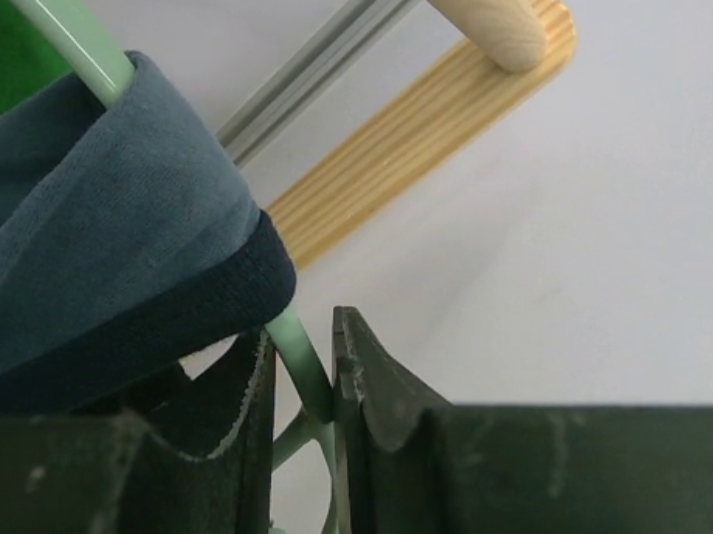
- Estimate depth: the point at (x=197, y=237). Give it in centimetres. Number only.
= 10.8
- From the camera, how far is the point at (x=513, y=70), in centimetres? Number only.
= 27.4
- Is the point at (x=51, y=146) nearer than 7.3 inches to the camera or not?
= Yes
